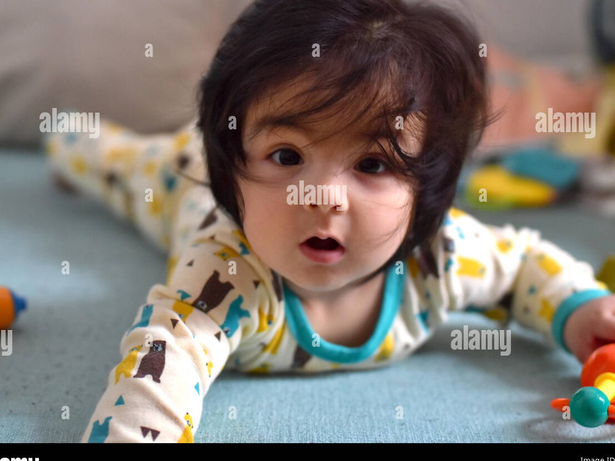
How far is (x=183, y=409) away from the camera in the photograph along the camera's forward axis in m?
0.56

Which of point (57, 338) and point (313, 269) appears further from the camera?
point (57, 338)

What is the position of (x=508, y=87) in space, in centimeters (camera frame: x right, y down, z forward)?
(39, -28, 144)

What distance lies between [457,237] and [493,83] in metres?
0.76

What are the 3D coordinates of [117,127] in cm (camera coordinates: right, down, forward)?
(-31, -17, 123)

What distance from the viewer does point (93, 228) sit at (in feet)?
3.59

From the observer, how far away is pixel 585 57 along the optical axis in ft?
5.56

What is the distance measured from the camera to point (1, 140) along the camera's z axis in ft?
4.67

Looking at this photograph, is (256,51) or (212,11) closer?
(256,51)

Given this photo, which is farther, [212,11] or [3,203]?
[212,11]

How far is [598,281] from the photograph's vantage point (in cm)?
82

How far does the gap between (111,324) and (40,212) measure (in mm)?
412

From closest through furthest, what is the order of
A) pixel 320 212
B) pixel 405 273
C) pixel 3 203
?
1. pixel 320 212
2. pixel 405 273
3. pixel 3 203

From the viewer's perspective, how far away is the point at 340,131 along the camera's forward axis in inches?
22.9

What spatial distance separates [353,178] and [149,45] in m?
0.87

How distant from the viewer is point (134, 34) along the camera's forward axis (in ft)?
4.40

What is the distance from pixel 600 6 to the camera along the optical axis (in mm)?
1439

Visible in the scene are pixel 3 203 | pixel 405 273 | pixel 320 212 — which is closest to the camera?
pixel 320 212

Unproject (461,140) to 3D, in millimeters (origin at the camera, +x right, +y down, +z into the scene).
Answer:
(139, -81, 674)

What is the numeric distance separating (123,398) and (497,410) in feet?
1.05

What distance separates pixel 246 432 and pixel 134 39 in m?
0.94
